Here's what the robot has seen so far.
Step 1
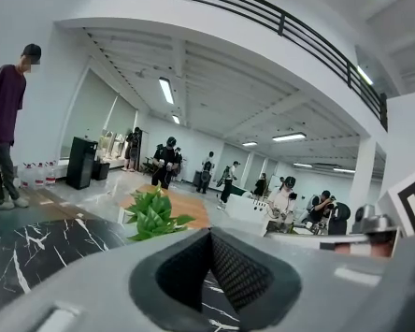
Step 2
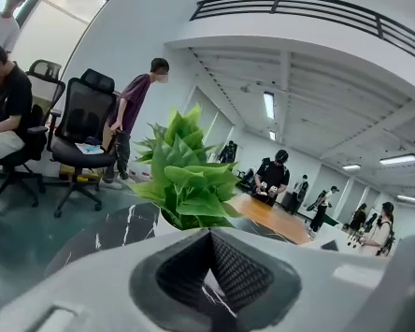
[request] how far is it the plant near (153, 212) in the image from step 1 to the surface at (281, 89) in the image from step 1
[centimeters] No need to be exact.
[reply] 250
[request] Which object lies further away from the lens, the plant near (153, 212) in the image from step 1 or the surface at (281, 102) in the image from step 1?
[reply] surface at (281, 102) in the image from step 1
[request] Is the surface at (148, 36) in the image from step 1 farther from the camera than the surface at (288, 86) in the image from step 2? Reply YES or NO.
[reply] NO
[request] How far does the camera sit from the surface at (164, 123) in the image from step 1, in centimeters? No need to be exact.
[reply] 515
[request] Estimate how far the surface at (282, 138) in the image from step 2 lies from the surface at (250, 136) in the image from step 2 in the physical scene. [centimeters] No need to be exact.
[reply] 124
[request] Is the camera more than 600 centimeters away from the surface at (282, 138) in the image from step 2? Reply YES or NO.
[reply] NO
